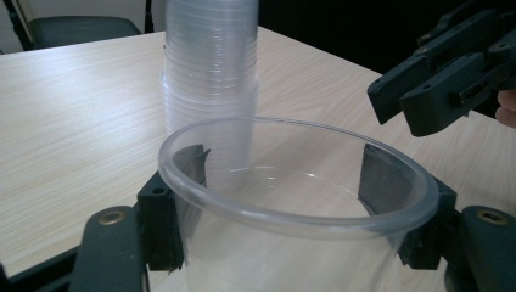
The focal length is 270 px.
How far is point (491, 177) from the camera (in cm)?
29.9
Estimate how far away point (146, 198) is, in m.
0.072
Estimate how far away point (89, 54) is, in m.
0.400
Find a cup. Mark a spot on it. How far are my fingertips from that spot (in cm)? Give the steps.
Where the fingertips would meet: pixel (280, 163), depth ~ 11.4 cm
Cup: pixel (289, 228), depth ~ 5.6 cm
Ahead = object depth - fingertip depth = 5.6 - 11.4 = -5.8 cm
Right of the fingertips ~ -0.3 cm
Down from the fingertips ~ 1.0 cm
Distance = sqrt(ahead**2 + right**2 + down**2) = sqrt((-5.8)**2 + (-0.3)**2 + 1.0**2) = 5.9 cm
